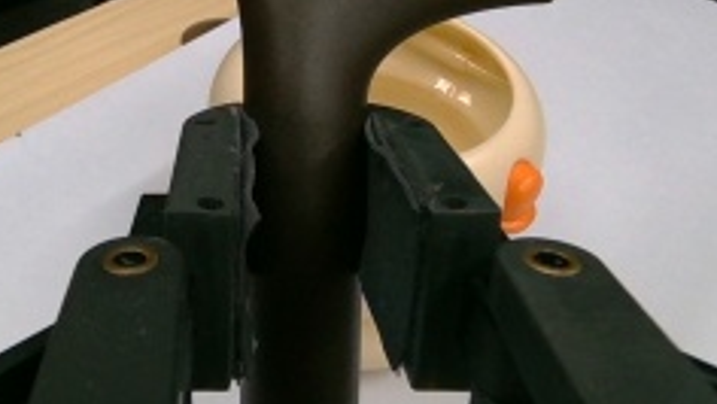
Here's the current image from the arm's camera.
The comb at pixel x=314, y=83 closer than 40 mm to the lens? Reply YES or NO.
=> NO
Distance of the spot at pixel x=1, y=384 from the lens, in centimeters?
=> Approximately 6.4 cm.
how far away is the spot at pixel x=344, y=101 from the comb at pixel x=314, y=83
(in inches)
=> Looks like 0.2 in.
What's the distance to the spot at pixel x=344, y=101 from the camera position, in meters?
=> It's roughly 0.099 m from the lens.
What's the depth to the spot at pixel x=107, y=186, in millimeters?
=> Roughly 281 mm from the viewpoint.
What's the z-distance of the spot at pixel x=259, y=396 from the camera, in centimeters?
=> It's roughly 10.4 cm from the lens.
